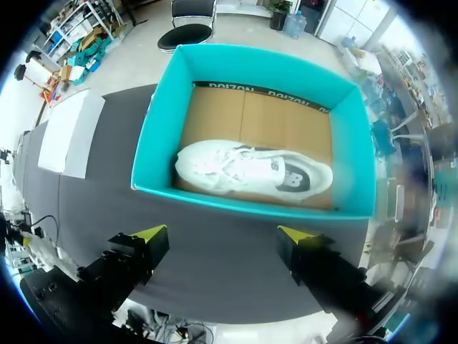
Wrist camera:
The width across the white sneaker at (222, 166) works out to 73 millimetres.
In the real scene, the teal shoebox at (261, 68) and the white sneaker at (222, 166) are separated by 230 millimetres, point to point.
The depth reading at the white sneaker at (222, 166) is 240 millimetres.
